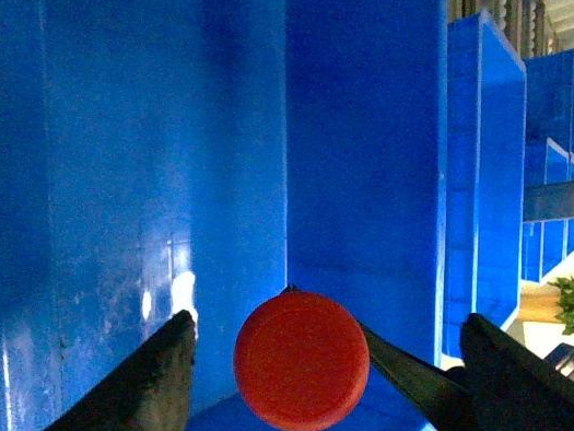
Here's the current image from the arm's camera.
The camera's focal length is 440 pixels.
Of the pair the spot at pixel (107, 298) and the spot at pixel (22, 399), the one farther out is the spot at pixel (107, 298).
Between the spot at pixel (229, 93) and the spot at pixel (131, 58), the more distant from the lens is the spot at pixel (229, 93).
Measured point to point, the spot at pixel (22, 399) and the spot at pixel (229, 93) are 337 millimetres apart.
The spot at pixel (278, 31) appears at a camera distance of 464 millimetres.
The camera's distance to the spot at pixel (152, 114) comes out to 342 millimetres.
